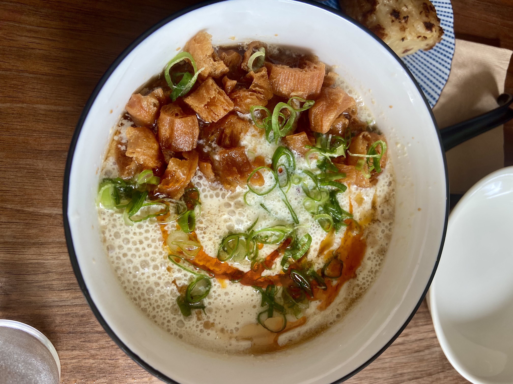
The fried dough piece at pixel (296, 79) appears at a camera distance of 19.5 cm.
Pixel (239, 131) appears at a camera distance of 19.9 cm.
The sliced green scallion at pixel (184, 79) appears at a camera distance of 18.7 cm.
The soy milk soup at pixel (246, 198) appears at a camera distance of 20.7 cm.
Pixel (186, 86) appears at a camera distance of 18.9 cm.
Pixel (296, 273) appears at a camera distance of 21.7 cm.
